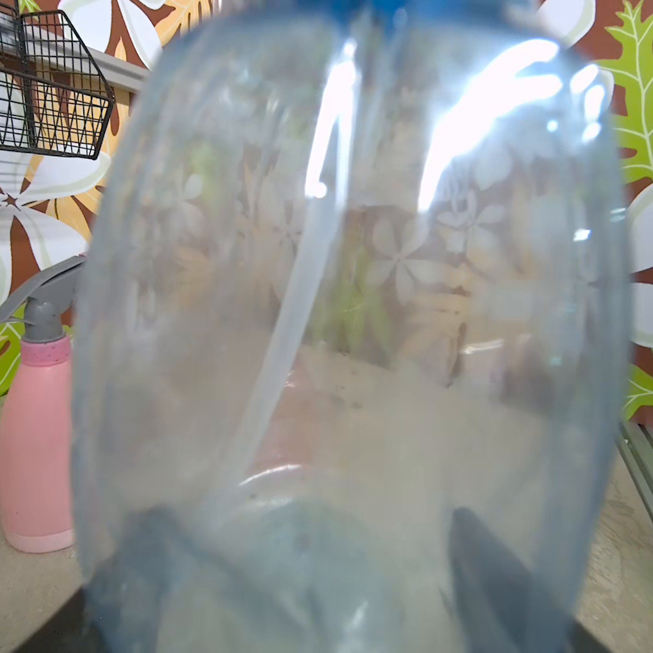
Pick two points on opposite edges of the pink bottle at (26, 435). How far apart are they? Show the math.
Real span ≈ 19.3 cm
Edges: (22, 550), (32, 276)
Span in the image = √((32 − 22)² + (550 − 276)²) = 274 px
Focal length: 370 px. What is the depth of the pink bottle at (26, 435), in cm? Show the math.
Depth = focal length × real span / span in the image = 370 × 19.3 / 274 = 26.1 cm
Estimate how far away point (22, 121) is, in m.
0.43
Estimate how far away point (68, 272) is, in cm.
27.1
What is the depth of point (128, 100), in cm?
55.2
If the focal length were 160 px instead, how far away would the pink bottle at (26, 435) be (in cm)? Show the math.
Depth = focal length × real span / span in the image = 160 × 19.3 / 274 = 11.3 cm
